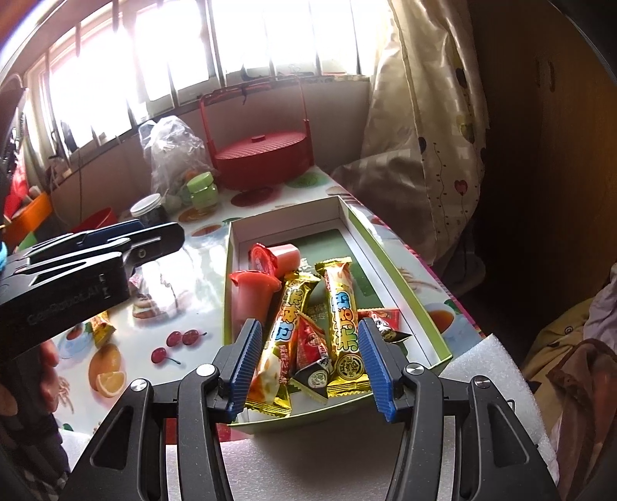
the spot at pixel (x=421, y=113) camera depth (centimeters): 46
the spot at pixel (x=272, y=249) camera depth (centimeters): 24
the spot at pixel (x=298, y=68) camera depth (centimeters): 53
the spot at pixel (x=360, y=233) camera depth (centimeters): 26
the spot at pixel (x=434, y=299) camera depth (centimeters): 21
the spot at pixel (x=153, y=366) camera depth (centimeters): 18
